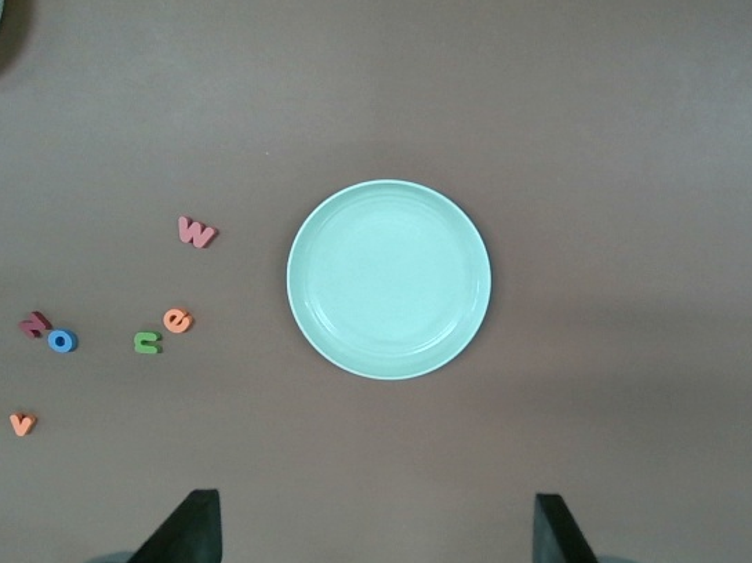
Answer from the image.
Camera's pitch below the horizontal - 78°
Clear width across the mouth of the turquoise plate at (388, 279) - 188 mm
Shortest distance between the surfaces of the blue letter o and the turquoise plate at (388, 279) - 242 mm
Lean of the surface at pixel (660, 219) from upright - 90°
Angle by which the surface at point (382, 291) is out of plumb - 89°
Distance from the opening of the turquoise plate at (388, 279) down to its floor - 18 mm
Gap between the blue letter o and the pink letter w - 160 mm
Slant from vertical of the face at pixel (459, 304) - 70°
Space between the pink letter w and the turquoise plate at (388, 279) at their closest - 81 mm
